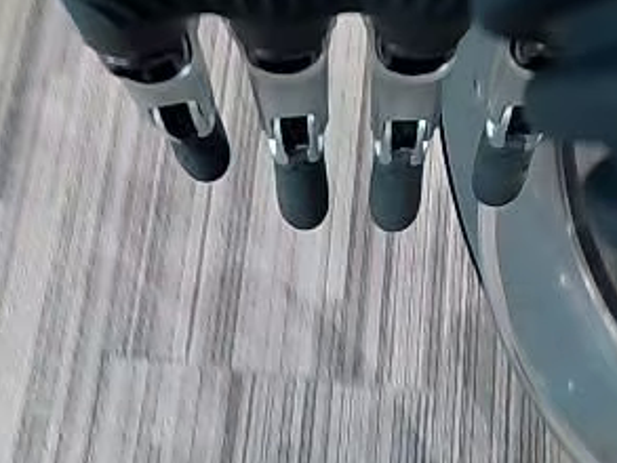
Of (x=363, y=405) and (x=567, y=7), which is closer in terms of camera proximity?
(x=567, y=7)

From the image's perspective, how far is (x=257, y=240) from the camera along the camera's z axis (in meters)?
0.633

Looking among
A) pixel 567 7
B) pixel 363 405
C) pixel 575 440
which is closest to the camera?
pixel 567 7

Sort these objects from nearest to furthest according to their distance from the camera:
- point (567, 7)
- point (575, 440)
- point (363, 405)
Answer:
point (567, 7) → point (575, 440) → point (363, 405)

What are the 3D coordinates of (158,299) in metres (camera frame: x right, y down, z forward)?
(-0.134, 0.063, 0.602)

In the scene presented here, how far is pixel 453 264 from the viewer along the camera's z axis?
0.645 m

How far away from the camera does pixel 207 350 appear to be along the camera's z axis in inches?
23.17

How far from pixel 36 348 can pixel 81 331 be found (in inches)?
1.50

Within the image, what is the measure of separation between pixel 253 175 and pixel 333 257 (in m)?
0.110

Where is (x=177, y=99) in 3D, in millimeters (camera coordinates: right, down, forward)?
(-27, -26, 149)

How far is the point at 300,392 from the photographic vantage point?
581 millimetres

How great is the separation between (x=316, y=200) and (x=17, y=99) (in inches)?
21.74

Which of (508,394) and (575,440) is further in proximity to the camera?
(508,394)

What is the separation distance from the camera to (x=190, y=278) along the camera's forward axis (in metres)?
0.613

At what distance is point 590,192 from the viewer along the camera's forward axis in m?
0.074

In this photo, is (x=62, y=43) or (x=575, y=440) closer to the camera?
(x=575, y=440)

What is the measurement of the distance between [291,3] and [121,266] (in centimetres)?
55.1

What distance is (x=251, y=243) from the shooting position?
2.072 ft

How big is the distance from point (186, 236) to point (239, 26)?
53.3 centimetres

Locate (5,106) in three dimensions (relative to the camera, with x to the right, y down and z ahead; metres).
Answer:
(-0.272, -0.107, 0.657)

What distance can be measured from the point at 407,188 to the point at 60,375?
477mm

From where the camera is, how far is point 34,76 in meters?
0.671

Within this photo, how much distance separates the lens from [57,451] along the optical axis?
54.4 cm
